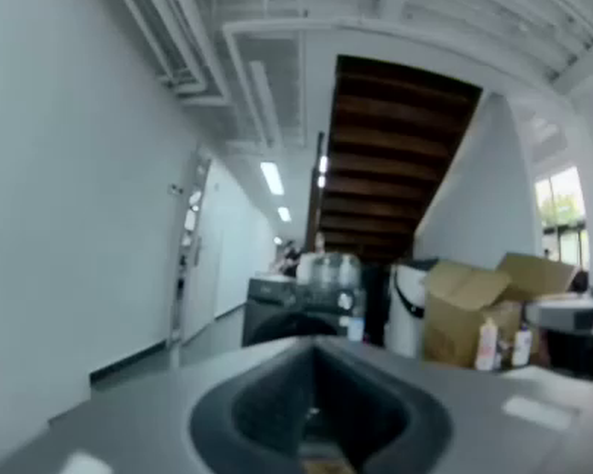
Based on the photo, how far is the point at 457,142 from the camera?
163.2 centimetres

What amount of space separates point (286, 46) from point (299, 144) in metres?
1.329

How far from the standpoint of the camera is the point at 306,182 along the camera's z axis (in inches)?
150.24

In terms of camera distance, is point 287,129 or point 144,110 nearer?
point 144,110

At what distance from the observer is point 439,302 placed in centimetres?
102.4

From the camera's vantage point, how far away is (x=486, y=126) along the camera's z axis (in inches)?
54.07

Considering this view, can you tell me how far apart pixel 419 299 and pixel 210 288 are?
2.348 m

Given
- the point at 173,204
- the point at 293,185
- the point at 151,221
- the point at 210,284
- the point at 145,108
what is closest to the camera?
the point at 145,108

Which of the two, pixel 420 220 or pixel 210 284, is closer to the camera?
pixel 420 220

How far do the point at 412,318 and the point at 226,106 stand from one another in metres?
2.700

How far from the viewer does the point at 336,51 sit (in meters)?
1.212

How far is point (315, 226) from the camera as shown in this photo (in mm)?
2704

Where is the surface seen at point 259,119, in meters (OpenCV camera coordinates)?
(-0.368, -1.155, 1.997)

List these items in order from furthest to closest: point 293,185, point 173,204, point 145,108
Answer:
point 293,185 → point 173,204 → point 145,108

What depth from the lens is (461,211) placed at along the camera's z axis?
5.771 feet

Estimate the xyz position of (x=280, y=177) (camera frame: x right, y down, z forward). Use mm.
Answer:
(-278, -1006, 3659)

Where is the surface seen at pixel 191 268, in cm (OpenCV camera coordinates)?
(-105.3, 31.7, 209.4)

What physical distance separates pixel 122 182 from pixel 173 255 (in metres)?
0.883

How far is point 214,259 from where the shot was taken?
2718 millimetres

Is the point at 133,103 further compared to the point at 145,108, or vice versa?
the point at 145,108

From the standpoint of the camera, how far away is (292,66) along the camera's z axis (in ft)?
5.246

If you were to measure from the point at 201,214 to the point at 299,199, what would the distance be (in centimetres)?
267.2

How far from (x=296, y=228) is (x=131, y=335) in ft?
14.403
